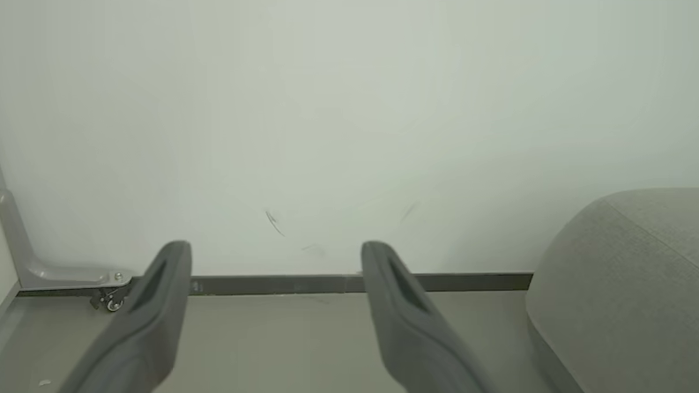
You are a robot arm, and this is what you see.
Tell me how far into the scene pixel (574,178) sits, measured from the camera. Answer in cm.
~90.1 centimetres

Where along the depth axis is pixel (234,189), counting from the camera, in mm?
~777 millimetres

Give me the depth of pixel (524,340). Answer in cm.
~85.4 centimetres

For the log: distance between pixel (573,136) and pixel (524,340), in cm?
~39.6 centimetres

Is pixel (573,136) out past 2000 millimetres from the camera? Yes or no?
no

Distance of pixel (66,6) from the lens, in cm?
~60.4 centimetres

